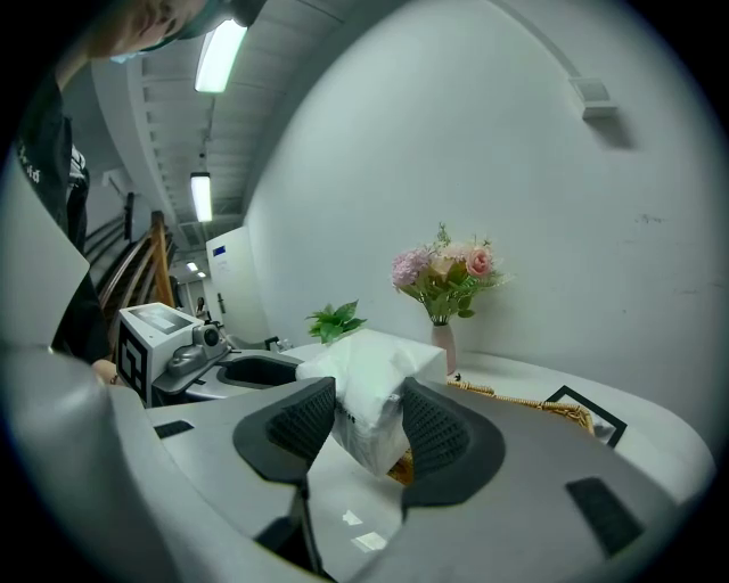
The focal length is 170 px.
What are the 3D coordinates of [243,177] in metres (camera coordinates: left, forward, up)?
(1.693, 1.770, 1.588)

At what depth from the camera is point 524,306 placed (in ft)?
1.07

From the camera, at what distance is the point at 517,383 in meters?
0.28

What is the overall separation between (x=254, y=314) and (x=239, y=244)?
3.591 feet

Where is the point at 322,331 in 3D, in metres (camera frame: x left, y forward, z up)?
(0.127, 0.472, -0.108)

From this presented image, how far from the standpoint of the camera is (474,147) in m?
0.31

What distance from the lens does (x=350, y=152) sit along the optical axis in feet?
1.91

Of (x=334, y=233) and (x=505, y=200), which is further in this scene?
(x=334, y=233)

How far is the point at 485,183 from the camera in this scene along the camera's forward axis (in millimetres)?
327

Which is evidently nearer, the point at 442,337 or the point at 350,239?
the point at 442,337

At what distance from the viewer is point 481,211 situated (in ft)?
1.16

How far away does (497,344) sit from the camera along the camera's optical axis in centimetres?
38.6

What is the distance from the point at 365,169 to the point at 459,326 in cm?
62.9

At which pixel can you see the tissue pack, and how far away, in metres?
[376, 386], 0.094 metres

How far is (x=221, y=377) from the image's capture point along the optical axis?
4.43 inches

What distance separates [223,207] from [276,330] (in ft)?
7.64

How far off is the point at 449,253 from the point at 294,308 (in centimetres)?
128.3

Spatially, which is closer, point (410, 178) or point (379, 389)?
point (379, 389)
